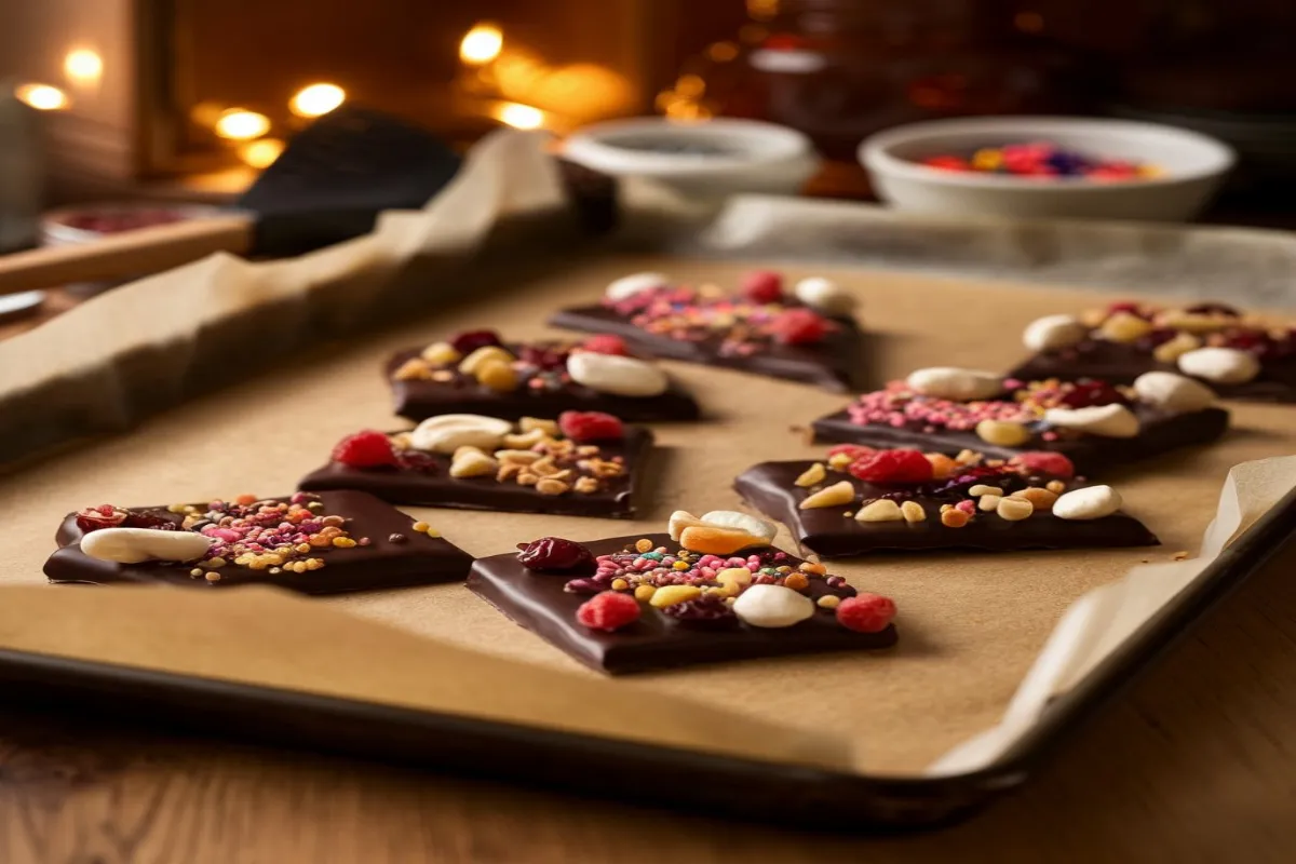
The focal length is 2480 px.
Query: How far off is the broken chocolate bark at column 678, row 603 from whoever took this picture?
Result: Estimated at 53.2 cm.
Query: Camera-wise, the chocolate bark piece at column 655, row 623 or the white ceramic bowl at column 1045, row 194, which is closer?
Result: The chocolate bark piece is nearer.
Query: How distant is the broken chocolate bark at column 678, row 603 from the chocolate bark piece at column 655, row 623?
Result: The distance is about 0.8 cm.
